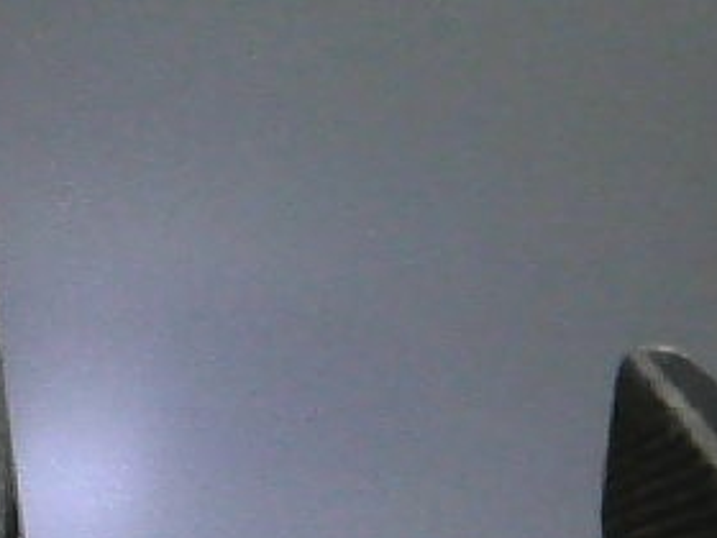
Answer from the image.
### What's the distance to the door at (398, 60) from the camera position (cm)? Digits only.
53.2

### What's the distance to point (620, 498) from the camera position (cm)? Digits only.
12.0

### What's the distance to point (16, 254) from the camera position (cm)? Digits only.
59.2

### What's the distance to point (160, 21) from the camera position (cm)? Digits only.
51.7

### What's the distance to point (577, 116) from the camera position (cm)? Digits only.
55.1

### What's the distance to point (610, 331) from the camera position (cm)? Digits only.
62.9

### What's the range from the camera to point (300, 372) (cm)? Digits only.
64.1

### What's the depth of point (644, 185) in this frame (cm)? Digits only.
57.5

